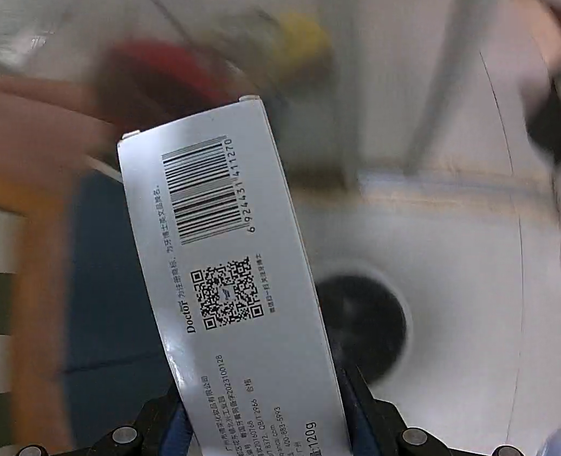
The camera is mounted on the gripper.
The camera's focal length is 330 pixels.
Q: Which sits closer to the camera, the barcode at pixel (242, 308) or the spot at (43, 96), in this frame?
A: the barcode at pixel (242, 308)
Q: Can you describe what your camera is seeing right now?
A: A white box printed with a barcode, a QR code and small text is held up close to my camera, with a blurry pale floor and a dark round object behind it.
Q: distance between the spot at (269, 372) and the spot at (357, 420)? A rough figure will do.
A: 30 mm
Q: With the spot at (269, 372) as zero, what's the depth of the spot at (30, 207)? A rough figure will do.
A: 248 mm
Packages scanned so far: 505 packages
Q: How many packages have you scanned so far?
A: 505 packages
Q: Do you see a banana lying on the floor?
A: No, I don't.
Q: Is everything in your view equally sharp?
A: No, the nearby printed item is fairly sharp while the background is very blurry.
